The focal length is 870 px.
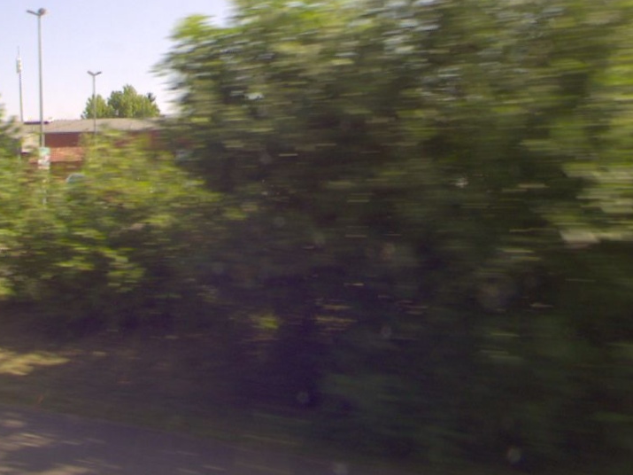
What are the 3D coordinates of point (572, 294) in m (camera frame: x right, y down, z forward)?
(1.44, 0.31, 5.29)

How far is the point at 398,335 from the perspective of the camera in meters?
5.53

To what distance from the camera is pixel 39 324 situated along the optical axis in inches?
375

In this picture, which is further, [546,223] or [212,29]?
[212,29]

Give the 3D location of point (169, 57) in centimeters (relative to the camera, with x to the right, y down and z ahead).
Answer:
(-122, -144, 707)

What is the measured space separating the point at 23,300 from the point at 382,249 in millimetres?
6286

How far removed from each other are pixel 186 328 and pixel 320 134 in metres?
2.90

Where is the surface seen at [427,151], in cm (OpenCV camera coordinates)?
(73, -57, 609)

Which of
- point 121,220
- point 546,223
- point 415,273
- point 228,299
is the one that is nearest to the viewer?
point 546,223

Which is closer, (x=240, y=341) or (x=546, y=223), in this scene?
(x=546, y=223)

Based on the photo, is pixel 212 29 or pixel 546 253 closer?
pixel 546 253

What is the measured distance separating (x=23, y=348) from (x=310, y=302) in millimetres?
3941

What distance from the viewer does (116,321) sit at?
9.10 meters

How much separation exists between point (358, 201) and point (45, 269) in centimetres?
529

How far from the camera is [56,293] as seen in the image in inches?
358

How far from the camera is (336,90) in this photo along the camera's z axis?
5.51 metres

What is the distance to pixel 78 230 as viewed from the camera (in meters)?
9.03

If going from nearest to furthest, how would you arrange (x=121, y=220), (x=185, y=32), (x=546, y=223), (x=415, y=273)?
1. (x=546, y=223)
2. (x=415, y=273)
3. (x=185, y=32)
4. (x=121, y=220)

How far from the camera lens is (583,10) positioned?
15.9 ft

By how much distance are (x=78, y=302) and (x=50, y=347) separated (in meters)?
0.58

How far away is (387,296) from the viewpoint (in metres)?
5.81

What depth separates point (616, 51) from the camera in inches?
201

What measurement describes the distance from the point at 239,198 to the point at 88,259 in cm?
310
